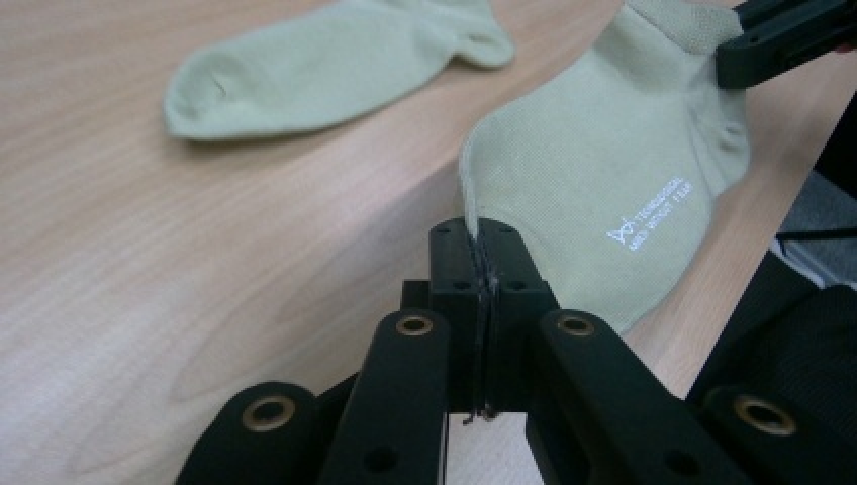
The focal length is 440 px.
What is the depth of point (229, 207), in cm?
16.9
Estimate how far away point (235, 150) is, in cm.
18.3
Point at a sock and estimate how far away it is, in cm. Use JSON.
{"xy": [603, 160], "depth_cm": 15.8}
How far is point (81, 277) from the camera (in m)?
0.145
